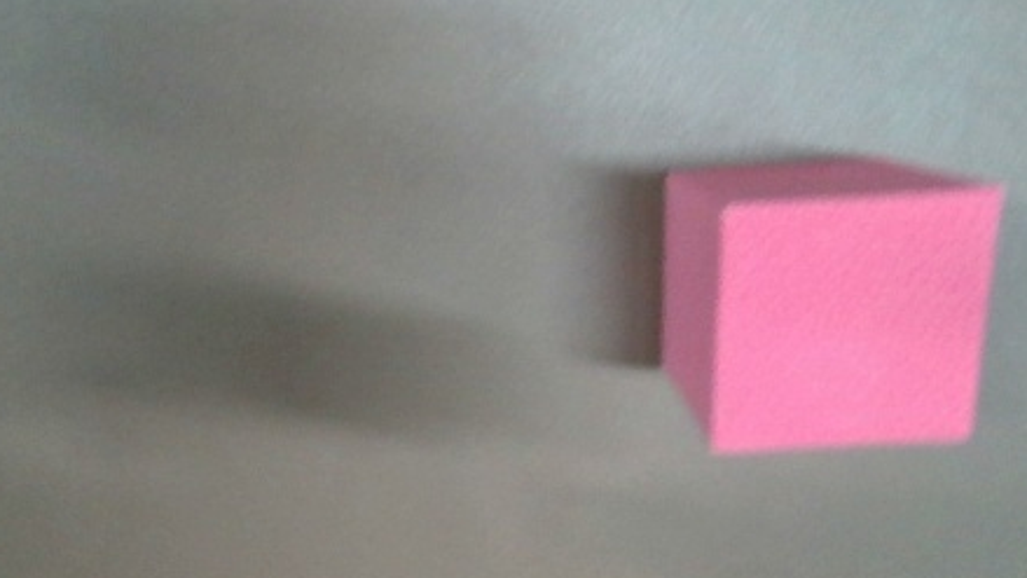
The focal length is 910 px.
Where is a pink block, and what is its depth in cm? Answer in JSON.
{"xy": [826, 284], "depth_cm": 20.0}
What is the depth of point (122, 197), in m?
0.256
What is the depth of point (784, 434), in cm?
21.2
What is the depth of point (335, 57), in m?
0.243
